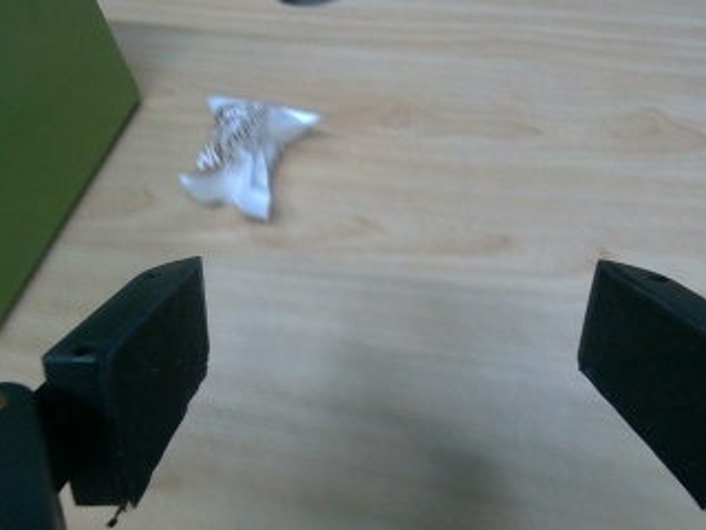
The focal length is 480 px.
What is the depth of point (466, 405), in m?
0.138
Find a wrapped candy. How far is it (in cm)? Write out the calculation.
Position in the image: (245, 153)
Endpoints: (229, 204), (266, 104)
Span in the image = sqrt((266 - 229)^2 + (204 - 104)^2) = 107 px
Physical span ≈ 3.9 cm
Depth = focal length * physical span / span in the image = 480 * 3.9 / 107 = 17.5 cm
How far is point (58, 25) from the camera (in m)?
0.165
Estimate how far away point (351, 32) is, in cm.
24.3
